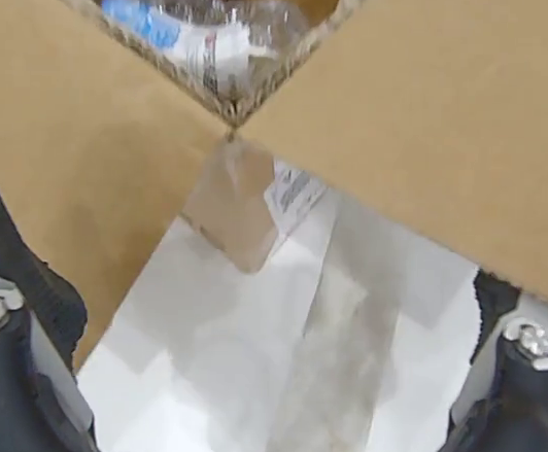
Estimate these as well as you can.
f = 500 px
Q: Report the depth value at point <515, 132>. (in centimeters) Reply in plain English.
A: The camera sees point <515, 132> at a depth of 11.7 cm.
Q: depth of point <371, 74>
(in centimeters) Reply in plain English.
A: The estimated depth of point <371, 74> from the camera is 13.3 cm.
Q: Is point <117, 79> located more distant from the camera compared to point <410, 312>? Reply YES or NO.
A: NO
Q: Tell me how far into the scene point <487, 155> sits, measured from the camera. (in centimeters) Reply in plain English.
A: The estimated depth of point <487, 155> from the camera is 11.6 cm.
Q: I want to know how far point <429, 307> is from the camera. (in centimeters) Reply in plain English.
A: Point <429, 307> is at a depth of 27.4 cm.
Q: Is it more than 13 cm from the camera to point <285, 256>? Reply YES or NO.
A: YES
